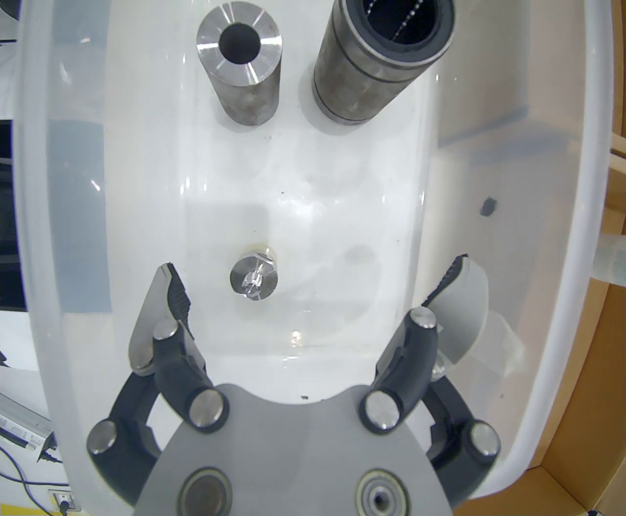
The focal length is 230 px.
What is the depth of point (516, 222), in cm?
10.5
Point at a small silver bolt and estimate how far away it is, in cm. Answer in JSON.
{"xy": [253, 279], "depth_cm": 11.7}
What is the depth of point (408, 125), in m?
0.16
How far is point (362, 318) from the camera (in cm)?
18.5
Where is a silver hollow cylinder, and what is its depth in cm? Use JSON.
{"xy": [240, 63], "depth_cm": 10.9}
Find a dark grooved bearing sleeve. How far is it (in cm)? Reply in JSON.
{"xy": [381, 59], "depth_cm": 8.8}
